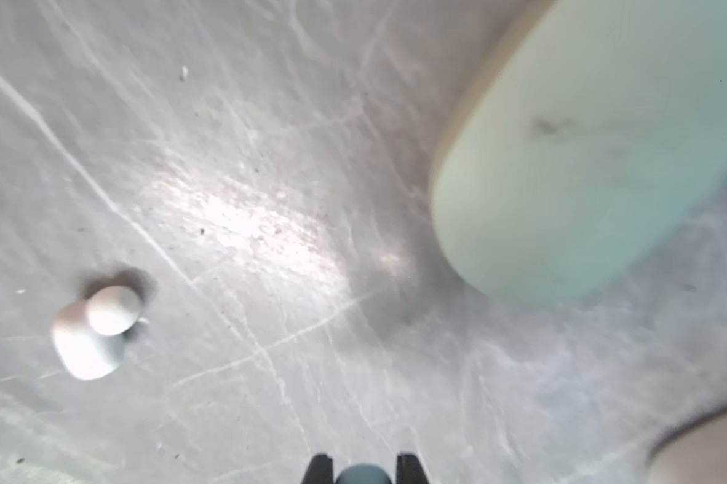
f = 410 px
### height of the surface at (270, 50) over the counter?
Its height is 0 cm.

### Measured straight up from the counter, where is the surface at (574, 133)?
Its height is 3 cm.

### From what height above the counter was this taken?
It's 9 cm up.

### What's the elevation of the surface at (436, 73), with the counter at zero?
It's 0 cm up.

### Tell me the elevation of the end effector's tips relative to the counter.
I'd estimate 3 cm.

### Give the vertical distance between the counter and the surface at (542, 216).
Its height is 3 cm.

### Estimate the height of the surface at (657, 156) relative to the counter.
It's 3 cm up.

